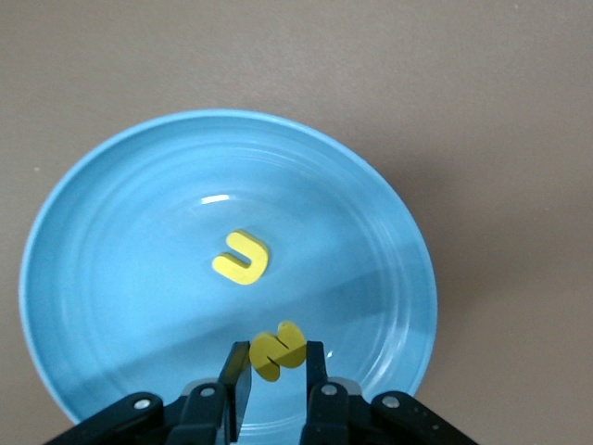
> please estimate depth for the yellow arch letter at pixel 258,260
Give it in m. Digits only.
0.178
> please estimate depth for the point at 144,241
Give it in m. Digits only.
0.179
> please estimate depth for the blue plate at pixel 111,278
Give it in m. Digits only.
0.181
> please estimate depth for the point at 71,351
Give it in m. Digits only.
0.181
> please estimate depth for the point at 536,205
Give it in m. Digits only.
0.186
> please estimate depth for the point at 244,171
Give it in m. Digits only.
0.172
